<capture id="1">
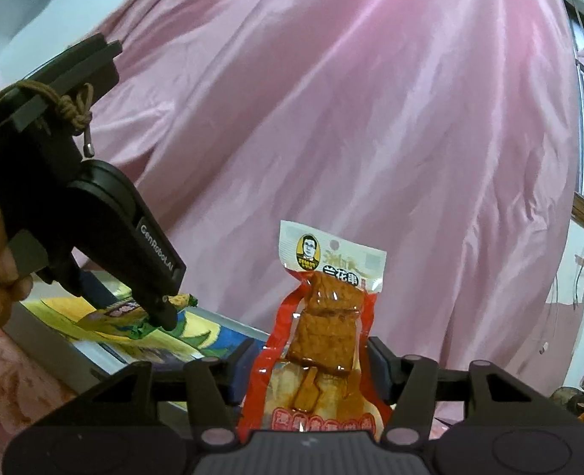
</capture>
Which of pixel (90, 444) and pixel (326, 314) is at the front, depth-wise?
pixel (90, 444)
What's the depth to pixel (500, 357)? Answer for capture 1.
17.6 inches
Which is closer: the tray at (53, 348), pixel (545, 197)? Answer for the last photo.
the tray at (53, 348)
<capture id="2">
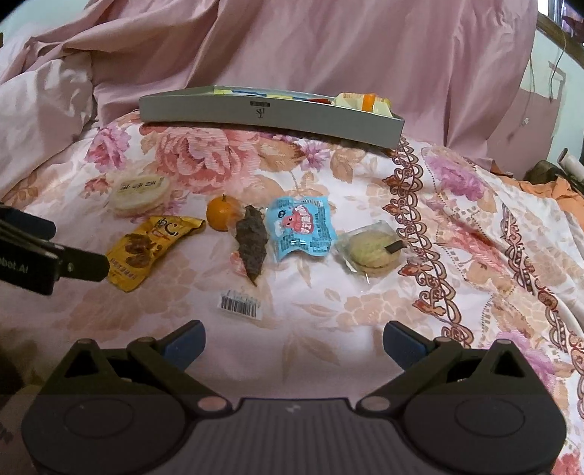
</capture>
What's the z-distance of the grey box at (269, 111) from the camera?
11.5 inches
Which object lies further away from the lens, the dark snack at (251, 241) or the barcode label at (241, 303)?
the dark snack
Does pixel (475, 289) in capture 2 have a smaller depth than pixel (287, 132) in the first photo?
yes
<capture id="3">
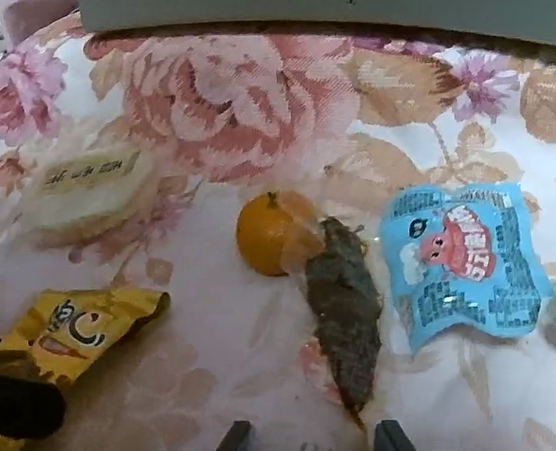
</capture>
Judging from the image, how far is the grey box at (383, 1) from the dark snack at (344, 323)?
6.5 inches
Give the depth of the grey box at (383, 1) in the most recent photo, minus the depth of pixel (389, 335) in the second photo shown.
5.2 inches
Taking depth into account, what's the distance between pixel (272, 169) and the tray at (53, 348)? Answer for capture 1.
16.2 inches
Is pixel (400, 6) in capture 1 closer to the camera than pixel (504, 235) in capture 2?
no
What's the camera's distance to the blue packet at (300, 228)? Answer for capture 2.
9.8 inches
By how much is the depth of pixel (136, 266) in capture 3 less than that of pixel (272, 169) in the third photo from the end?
10.5 inches
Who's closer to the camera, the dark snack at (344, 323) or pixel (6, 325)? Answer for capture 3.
the dark snack at (344, 323)
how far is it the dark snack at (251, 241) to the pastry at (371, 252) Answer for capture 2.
3.9 inches
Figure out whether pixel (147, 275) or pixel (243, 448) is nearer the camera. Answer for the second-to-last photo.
pixel (243, 448)
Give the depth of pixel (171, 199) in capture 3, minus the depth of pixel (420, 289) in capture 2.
2.2 inches
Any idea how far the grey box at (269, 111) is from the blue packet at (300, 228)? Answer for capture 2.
5.7 inches
